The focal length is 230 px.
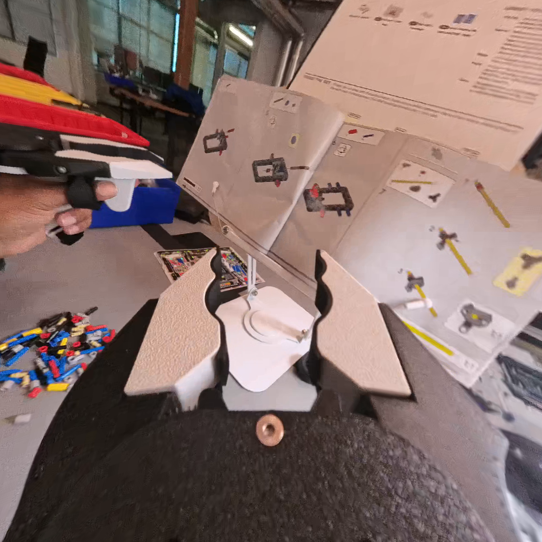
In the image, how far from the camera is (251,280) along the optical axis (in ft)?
1.450

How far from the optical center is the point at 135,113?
3392mm

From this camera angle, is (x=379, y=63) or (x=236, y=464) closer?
(x=236, y=464)

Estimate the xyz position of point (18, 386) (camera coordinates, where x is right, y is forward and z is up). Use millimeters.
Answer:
(-271, 244, -124)

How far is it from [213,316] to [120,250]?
495 mm

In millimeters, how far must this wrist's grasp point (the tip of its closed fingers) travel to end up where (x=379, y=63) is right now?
298

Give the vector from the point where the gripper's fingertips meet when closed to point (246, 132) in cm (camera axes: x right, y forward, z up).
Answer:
(-3.6, 18.1, 18.9)

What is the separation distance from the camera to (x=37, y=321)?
0.306 metres

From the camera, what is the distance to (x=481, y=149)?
0.227 meters

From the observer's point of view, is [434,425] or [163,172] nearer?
[434,425]

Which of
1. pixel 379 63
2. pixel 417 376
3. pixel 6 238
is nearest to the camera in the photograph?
pixel 417 376

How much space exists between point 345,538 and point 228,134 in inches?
16.38

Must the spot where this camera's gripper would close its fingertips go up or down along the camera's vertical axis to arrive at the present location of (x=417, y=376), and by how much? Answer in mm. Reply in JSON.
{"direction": "down", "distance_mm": 44}

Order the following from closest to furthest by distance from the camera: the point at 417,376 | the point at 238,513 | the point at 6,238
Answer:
the point at 238,513 < the point at 417,376 < the point at 6,238

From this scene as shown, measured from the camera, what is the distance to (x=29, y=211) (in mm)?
221

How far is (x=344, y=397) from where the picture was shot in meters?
0.067

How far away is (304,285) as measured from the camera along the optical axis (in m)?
0.277

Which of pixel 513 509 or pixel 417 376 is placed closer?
pixel 417 376

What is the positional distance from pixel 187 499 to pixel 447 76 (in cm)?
38.5

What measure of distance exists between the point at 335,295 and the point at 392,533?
0.067 metres

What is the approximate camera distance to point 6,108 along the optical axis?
2.017 feet

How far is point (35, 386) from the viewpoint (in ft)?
0.798

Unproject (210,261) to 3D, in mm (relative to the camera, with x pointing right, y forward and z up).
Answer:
(-31, 116, 5)

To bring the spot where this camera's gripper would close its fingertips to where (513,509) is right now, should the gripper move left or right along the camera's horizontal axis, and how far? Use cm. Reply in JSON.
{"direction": "right", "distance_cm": 30.5}

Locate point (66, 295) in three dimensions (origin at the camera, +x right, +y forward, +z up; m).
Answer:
(-0.316, 0.352, -0.038)

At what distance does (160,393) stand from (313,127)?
1.009 feet
